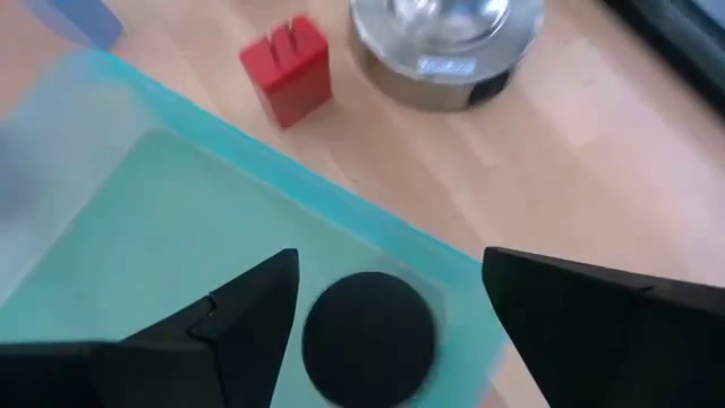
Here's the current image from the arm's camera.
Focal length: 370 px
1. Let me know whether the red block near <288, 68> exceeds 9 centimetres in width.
nope
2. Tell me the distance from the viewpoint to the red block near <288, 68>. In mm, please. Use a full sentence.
Seen from the camera, the red block near <288, 68> lies at a depth of 204 millimetres.
